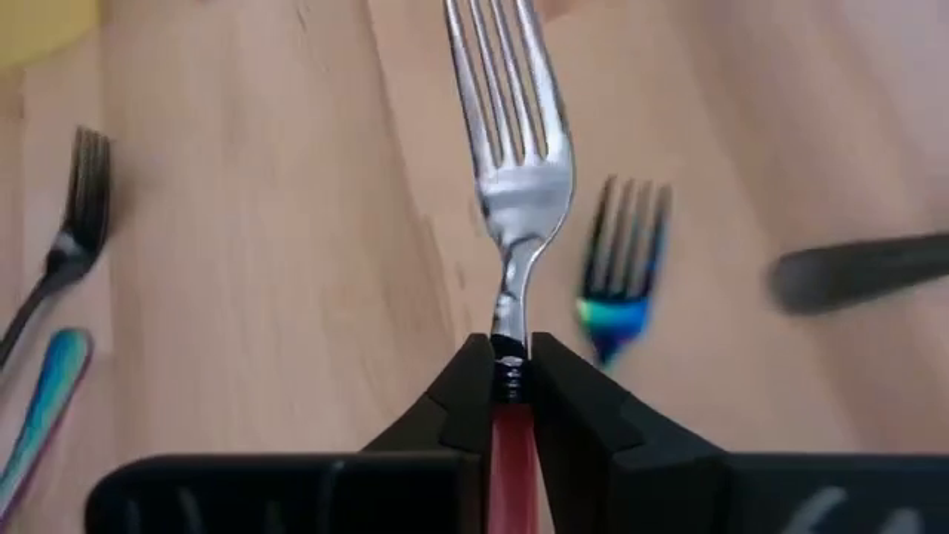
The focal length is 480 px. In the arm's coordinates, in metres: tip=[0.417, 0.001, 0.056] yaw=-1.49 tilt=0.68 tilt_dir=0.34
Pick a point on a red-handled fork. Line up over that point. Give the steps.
Red-handled fork: pixel (512, 178)
Spot straight below the gripper: (517, 351)
Gap right in the image: about 0.000 m
Gap up in the image: about 0.040 m
Image right, in the arm's axes = (cos(yaw), sin(yaw)) = (cos(-1.49), sin(-1.49)) = (0.081, -0.997)
Image up, in the arm's axes = (-sin(yaw), cos(yaw)) = (0.997, 0.081)
Move = gap right * image right + gap up * image up = 0.000 * (0.081, -0.997) + 0.040 * (0.997, 0.081) = (0.040, 0.003) m
Target = tip + move = (0.417, 0.001) + (0.040, 0.003) = (0.457, 0.004) m
Distance to move = sqrt(0.040^2 + 0.003^2) = 0.040 m
Lined up before the move (within 0.02 m)? 0.040 >= 0.02, so no
